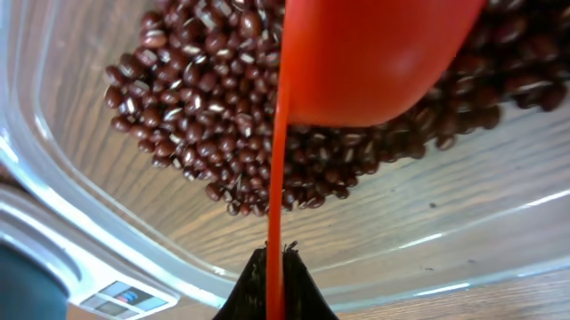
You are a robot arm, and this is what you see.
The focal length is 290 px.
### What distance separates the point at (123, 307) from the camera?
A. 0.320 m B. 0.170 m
A. 0.320 m

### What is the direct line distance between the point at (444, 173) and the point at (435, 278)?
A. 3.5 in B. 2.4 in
A. 3.5 in

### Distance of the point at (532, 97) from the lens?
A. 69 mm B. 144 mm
A. 69 mm

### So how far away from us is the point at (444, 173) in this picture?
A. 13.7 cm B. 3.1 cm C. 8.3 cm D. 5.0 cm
A. 13.7 cm

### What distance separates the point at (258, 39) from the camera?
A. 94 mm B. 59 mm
A. 94 mm

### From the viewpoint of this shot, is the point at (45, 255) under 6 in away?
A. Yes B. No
B. No

